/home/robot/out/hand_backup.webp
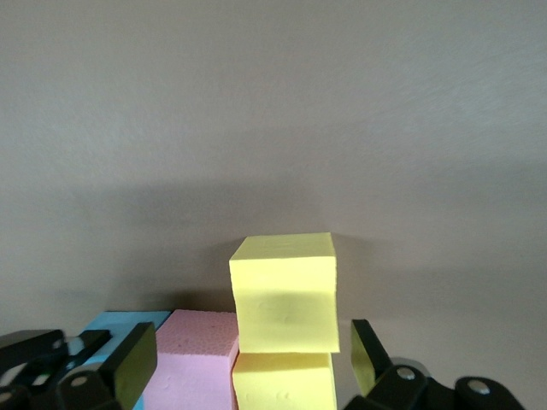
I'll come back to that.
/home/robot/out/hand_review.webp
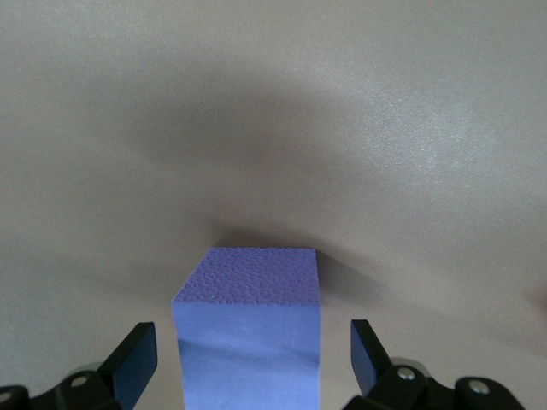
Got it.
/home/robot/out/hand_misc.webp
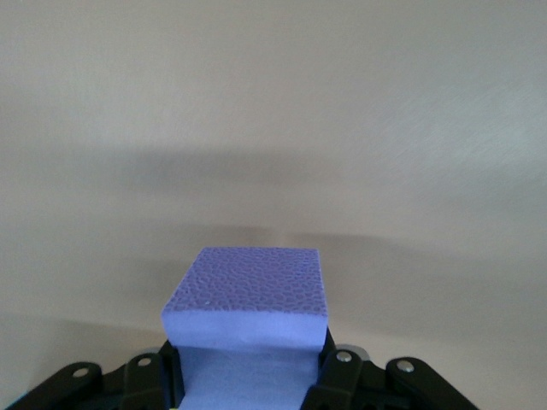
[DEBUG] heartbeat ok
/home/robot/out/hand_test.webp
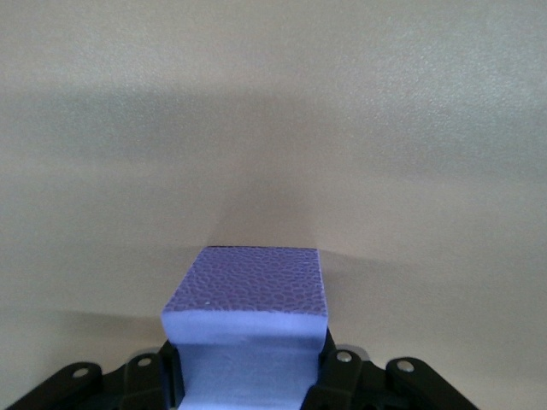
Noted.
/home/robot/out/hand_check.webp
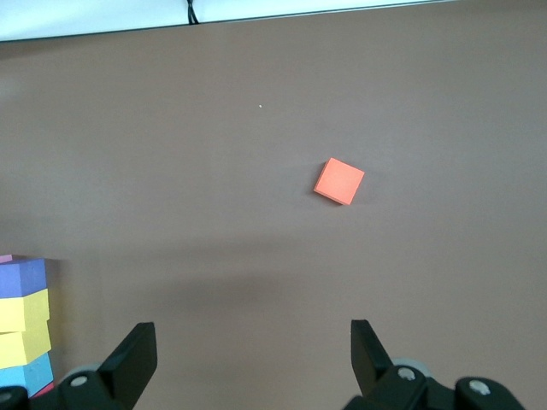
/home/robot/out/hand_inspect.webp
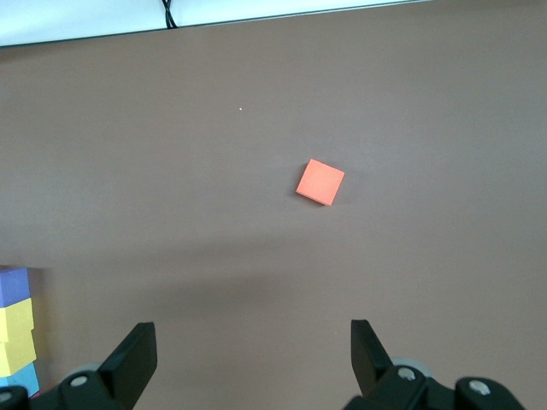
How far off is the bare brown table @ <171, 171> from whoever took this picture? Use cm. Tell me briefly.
It's 61.9 centimeters away.
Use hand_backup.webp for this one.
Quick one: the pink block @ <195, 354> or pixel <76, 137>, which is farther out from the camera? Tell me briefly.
The farther one is pixel <76, 137>.
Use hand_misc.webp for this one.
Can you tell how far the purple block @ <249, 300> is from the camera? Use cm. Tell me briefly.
I'd say 11.8 centimeters.
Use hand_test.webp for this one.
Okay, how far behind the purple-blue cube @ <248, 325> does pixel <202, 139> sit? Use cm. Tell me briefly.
About 4.9 centimeters further away.
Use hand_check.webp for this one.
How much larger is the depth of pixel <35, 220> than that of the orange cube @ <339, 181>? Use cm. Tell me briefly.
My estimate is 8.6 centimeters.
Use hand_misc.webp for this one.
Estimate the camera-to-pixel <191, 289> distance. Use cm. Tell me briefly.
12.5 centimeters or so.
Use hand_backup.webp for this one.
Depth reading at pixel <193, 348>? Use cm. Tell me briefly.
21.1 centimeters.
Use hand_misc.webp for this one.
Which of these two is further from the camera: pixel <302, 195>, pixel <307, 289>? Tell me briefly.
I think pixel <302, 195>.
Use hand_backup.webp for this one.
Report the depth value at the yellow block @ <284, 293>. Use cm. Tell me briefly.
The camera is 18.9 centimeters from the yellow block @ <284, 293>.
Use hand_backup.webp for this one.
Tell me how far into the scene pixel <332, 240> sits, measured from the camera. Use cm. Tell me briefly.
22.1 centimeters.
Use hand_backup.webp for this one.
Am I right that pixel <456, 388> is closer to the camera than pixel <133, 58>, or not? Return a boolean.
true
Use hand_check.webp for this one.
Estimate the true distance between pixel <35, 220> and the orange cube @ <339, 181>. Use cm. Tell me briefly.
That's roughly 58.4 centimeters.
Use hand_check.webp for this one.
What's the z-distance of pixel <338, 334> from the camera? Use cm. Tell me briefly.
Maybe 61.3 centimeters.
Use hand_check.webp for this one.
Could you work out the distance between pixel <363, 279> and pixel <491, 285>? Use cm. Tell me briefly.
Roughly 23.1 centimeters in a straight line.
